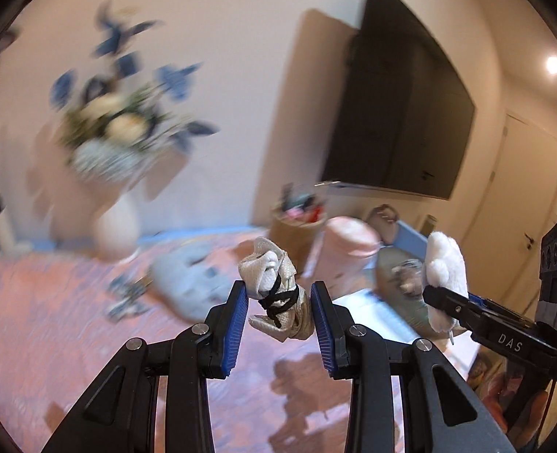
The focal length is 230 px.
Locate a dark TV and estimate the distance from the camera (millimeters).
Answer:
(401, 112), 471 millimeters

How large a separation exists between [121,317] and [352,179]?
52.5 centimetres

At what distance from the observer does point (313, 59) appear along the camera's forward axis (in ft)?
1.294

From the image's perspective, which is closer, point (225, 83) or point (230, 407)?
point (230, 407)

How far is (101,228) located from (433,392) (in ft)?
1.325

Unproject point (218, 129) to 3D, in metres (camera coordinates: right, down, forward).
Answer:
(-0.115, -0.187, 0.398)

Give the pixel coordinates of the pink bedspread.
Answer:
[61,332]

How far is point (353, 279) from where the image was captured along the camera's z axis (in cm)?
31.8

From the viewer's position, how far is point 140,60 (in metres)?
0.246

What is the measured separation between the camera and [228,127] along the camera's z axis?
1.329ft

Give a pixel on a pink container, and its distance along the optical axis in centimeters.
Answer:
(349,240), 28.8 centimeters

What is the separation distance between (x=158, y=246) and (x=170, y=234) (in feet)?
0.200

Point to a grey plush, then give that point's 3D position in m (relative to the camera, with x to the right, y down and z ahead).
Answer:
(185, 277), at (-0.129, 0.071, 0.289)

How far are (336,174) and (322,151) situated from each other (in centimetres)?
11.1

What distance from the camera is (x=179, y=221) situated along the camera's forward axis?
0.461 m

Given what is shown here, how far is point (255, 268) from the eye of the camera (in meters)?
0.127

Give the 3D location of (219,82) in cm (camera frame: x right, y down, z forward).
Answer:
(-10.7, -26.6, 34.4)

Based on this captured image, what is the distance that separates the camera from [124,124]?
0.228 meters

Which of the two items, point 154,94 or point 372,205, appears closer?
point 154,94

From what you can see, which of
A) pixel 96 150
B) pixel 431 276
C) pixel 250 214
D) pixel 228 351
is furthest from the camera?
pixel 250 214

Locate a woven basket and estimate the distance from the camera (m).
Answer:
(297, 234), 0.353 m

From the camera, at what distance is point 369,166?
50.9cm
